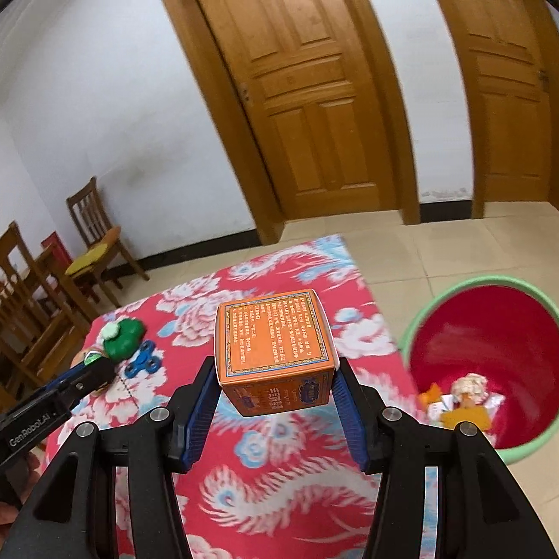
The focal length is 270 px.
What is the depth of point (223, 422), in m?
0.249
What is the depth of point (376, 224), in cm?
147.7
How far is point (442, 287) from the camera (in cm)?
98.4
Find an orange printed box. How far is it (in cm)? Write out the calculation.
Pixel: (276, 356)
Endpoints: (216, 363), (333, 344)
Size in the image = √((333 - 216)² + (363 - 344)²) = 119 px
Actual size ≈ 4.8 cm
Distance from the camera = focal length × actual size / size in the image = 270 × 4.8 / 119 = 10.9 cm
